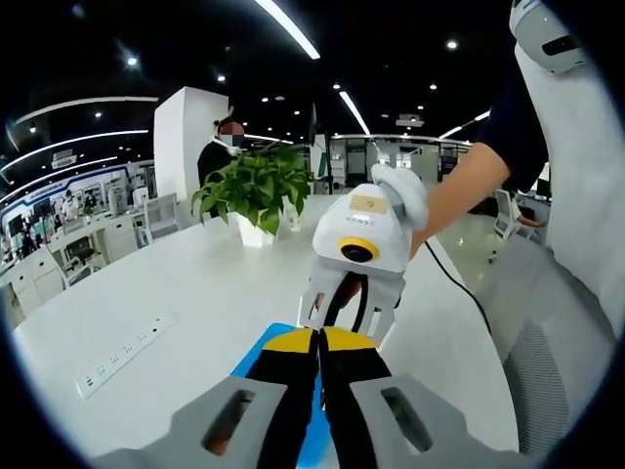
> I want to know how far the surface at <264, 163> is from the camera.
A: 41 cm
B: 87 cm
C: 127 cm
D: 59 cm
D
> How much more distant than the surface at <187, 192> is the surface at <466, 121>?
A: 133 cm
B: 290 cm
A
> closest to cam between the surface at <231, 200> and the surface at <222, 160>?
A: the surface at <222, 160>
B: the surface at <231, 200>
B
> Estimate the distance that separates the surface at <231, 200> and the surface at <264, 163>.
A: 10 cm
B: 6 cm
C: 15 cm
D: 25 cm
C
> How far away does the surface at <230, 76> sit from the point where this was shot?
A: 252 cm
B: 135 cm
A
> Depth reading at the surface at <279, 180>?
A: 94 cm
B: 57 cm
C: 35 cm
D: 153 cm
B
> I'd like to know the distance between the surface at <230, 76> and the surface at <222, 160>.
A: 59 cm
B: 534 cm
C: 122 cm
D: 256 cm
D
